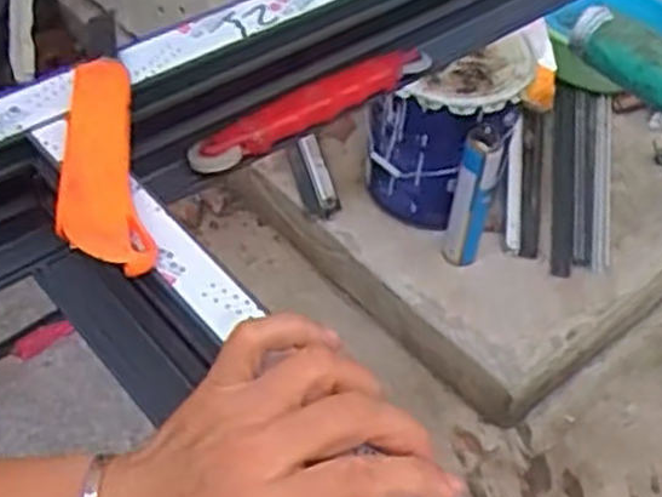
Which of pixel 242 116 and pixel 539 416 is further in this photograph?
pixel 539 416

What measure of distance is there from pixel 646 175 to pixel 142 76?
1.631 meters

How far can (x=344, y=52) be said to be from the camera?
2.111 feet

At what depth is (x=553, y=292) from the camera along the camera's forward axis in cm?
173.4

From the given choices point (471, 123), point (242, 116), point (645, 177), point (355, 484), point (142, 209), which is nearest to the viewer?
point (355, 484)

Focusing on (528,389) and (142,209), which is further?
(528,389)

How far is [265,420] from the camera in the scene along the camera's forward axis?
1.221ft

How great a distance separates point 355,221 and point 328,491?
150.4cm

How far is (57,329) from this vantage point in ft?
5.928

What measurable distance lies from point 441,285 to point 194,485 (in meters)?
1.462

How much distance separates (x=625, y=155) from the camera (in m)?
2.032

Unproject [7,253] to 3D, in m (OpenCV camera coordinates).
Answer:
(-0.180, 0.003, 0.530)

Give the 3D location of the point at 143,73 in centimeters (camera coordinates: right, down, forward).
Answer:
(-10.8, -10.1, 54.6)

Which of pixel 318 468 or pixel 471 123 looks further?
pixel 471 123

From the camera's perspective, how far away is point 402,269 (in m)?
1.820

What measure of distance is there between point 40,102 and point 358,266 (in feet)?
4.235

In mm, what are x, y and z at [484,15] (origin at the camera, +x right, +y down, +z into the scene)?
(118, -179, 720)

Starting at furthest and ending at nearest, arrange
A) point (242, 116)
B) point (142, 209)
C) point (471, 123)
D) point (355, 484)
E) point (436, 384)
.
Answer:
point (436, 384) > point (471, 123) > point (242, 116) > point (142, 209) > point (355, 484)

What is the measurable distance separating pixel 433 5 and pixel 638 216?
1.259 meters

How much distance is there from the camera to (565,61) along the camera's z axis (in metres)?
2.042

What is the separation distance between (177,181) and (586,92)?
1.569 m

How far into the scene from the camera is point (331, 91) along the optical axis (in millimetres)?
622

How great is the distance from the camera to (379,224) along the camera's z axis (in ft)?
6.043
